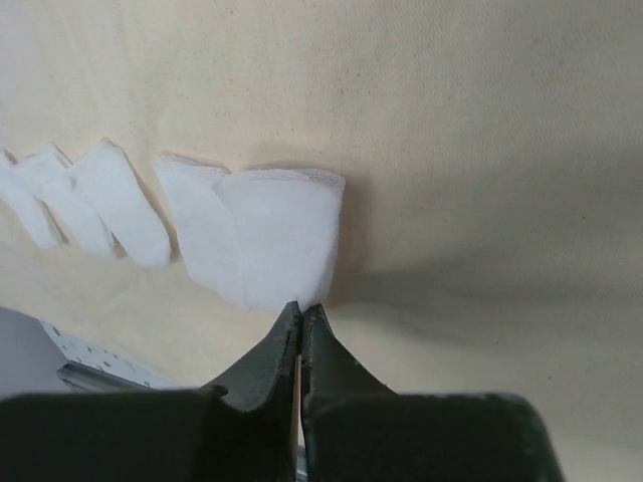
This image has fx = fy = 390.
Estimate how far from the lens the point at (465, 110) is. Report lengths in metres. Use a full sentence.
Measured from the camera, the point at (465, 110) is 0.097 m away.
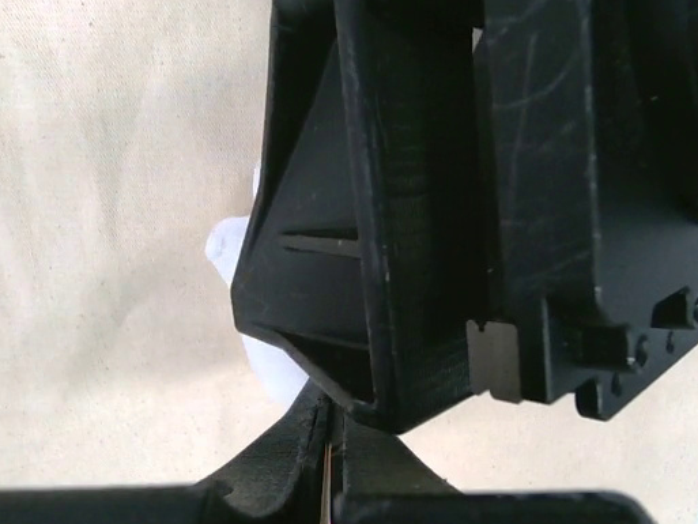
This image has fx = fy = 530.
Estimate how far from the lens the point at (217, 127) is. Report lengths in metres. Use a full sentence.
Measured from the camera, the point at (217, 127) is 0.159 m away.
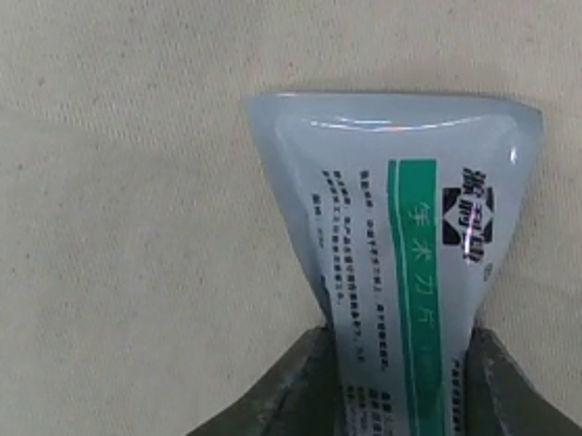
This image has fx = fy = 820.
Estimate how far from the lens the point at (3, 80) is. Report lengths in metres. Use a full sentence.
Measured from the camera, the point at (3, 80) is 0.145 m away.
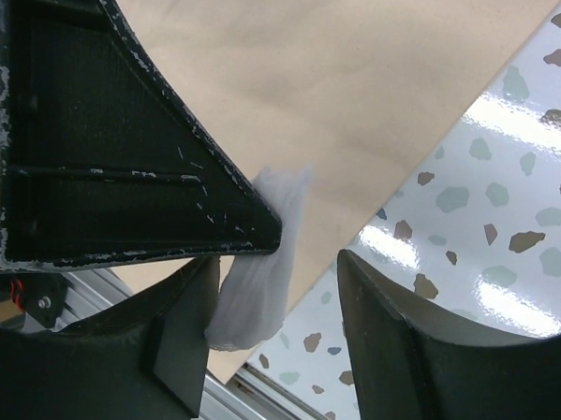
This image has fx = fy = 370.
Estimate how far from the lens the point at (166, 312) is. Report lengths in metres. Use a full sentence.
Measured from the camera, the point at (166, 312) is 0.085 m away.
